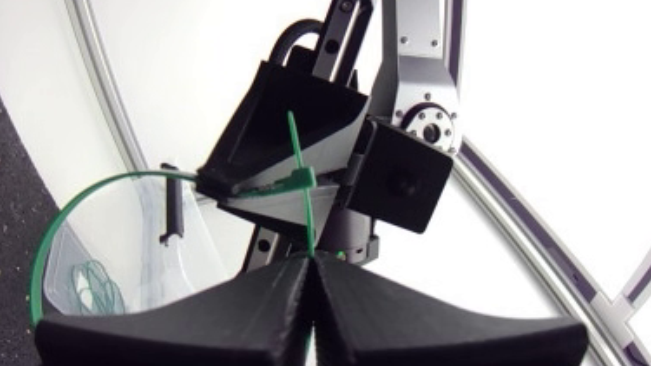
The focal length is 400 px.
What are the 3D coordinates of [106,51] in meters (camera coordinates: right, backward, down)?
(-0.437, -0.669, -0.258)

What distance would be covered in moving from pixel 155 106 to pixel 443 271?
27.21 inches

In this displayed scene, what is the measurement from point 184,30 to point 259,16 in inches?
6.03

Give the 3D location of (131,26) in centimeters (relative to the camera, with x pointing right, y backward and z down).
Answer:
(-38.0, -66.0, -30.0)

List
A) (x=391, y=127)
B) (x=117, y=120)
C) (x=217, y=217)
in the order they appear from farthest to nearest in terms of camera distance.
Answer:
1. (x=217, y=217)
2. (x=117, y=120)
3. (x=391, y=127)

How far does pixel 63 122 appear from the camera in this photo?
507mm

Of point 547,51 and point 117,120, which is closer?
point 547,51

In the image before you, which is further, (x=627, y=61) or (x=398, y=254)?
(x=398, y=254)

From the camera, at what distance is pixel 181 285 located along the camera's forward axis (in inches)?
13.47

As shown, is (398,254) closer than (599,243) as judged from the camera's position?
No

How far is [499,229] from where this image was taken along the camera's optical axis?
0.809 m

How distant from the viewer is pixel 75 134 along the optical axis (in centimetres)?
55.2

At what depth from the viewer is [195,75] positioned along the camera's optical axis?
0.771m

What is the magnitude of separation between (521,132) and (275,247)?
713mm

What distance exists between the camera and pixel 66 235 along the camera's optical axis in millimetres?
428

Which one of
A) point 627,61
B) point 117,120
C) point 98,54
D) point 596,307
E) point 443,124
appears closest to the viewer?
point 443,124

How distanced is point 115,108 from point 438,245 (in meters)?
0.730

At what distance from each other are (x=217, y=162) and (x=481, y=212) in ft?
2.773

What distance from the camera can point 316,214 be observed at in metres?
0.160

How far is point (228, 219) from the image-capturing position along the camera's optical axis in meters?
0.912

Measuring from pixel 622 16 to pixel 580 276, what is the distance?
0.472 metres

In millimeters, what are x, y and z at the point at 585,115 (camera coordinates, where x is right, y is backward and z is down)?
(451, -569, -109)

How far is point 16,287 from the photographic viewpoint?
0.290m
